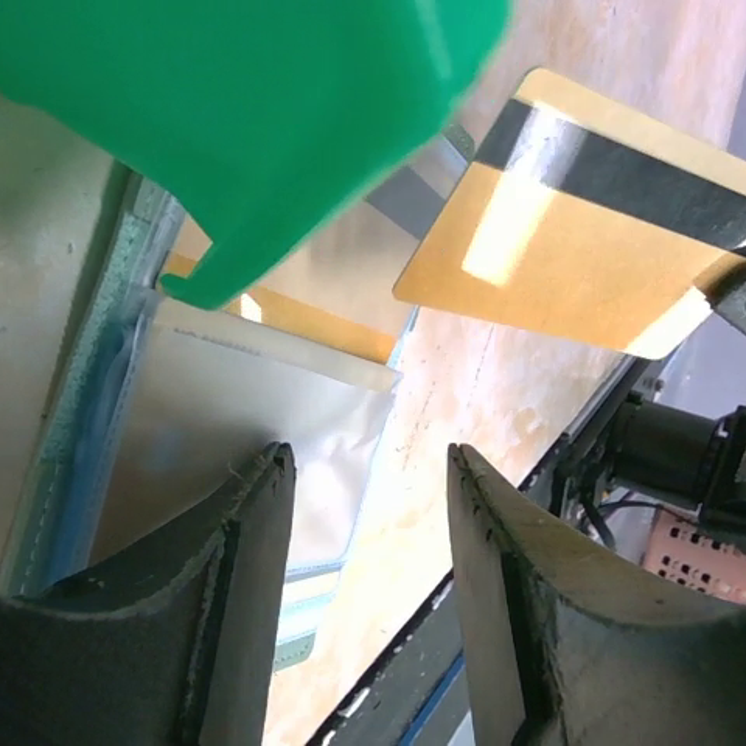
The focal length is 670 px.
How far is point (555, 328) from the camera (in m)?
0.16
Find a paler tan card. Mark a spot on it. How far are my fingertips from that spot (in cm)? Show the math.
Where the fingertips would meet: pixel (365, 460), depth ≈ 14.9 cm
Paler tan card: pixel (603, 210), depth ≈ 13.8 cm
Ahead = object depth - fingertip depth = 13.8 - 14.9 = -1.1 cm
Right of the fingertips ≈ 4.9 cm
Down from the fingertips ≈ -5.3 cm
Total distance = √(ahead² + right² + down²) = √((-1.1)² + 4.9² + (-5.3)²) = 7.3 cm
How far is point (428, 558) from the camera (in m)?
0.27
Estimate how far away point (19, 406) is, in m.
0.11
